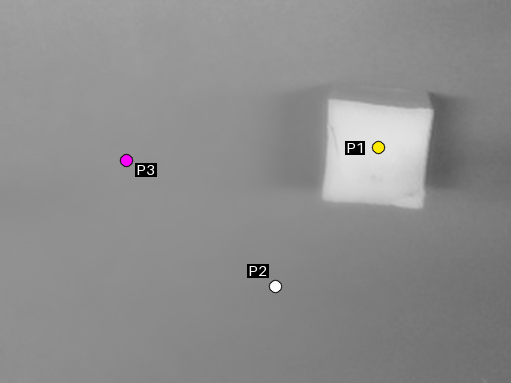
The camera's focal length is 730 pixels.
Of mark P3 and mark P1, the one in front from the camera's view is mark P1.
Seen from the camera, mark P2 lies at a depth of fifty-one centimetres.
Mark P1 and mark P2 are fourteen centimetres apart.
